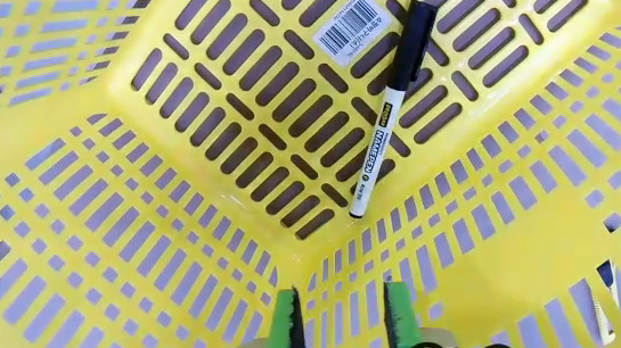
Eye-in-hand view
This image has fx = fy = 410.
Question: Quick one: is the barcode sticker under 1 centimetre wide?
[A] Yes
[B] No
Answer: B

Question: What's the camera depth reading for the pen?
[A] 19.7 centimetres
[B] 10.2 centimetres
Answer: A

Question: What's the depth of the barcode sticker in this frame?
[A] 41.2 centimetres
[B] 79.1 centimetres
[C] 21.5 centimetres
[D] 11.2 centimetres
Answer: C

